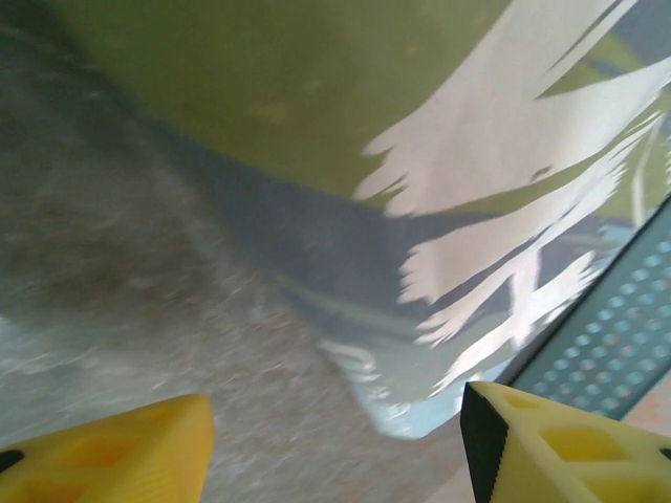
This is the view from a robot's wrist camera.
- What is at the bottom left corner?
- It is a yellow finger of the gripper.
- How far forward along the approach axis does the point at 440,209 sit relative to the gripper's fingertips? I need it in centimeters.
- 0.7 centimeters.
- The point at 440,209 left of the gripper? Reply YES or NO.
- NO.
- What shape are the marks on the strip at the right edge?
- They are small and round, like dots.
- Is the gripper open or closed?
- It's open.
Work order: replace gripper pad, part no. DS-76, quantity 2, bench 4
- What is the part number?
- DS-76
